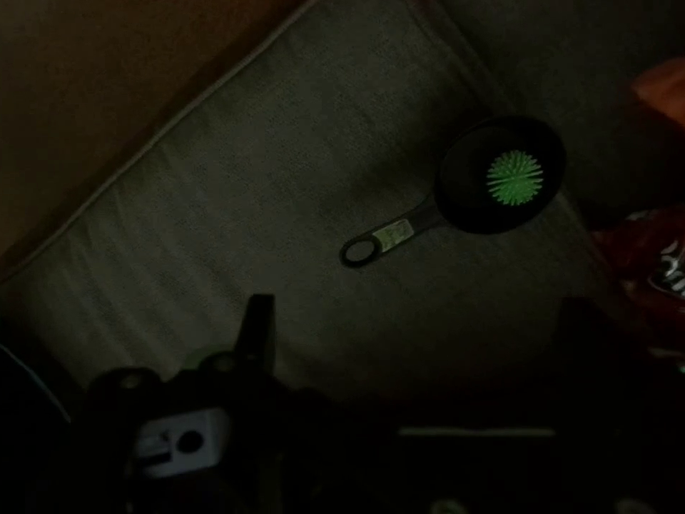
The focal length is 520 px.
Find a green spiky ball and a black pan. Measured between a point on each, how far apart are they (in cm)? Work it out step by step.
Green spiky ball: at (515, 178), depth ≈ 37.2 cm
Black pan: at (460, 182), depth ≈ 39.3 cm
Difference across the image ≈ 3.3 cm
Depth difference = 39.3 - 37.2 = 2.1 cm
Total distance = √(difference across the image² + depth difference²) = √(3.3² + 2.1²) = 3.9 cm
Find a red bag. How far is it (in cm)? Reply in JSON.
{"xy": [684, 254], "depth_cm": 35.4}
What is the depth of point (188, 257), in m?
0.455
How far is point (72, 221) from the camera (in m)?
0.499
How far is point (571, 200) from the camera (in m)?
0.407
